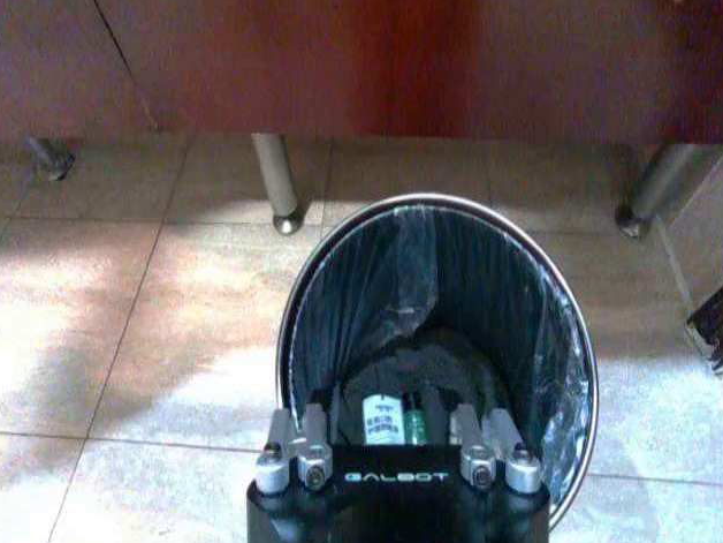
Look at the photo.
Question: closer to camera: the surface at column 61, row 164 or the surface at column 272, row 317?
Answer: The surface at column 272, row 317

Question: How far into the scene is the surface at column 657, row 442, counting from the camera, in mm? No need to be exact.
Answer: 483 mm

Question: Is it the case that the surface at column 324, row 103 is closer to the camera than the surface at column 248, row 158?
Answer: Yes

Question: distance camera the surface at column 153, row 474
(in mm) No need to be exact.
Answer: 489 mm

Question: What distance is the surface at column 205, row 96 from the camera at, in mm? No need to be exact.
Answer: 463 mm

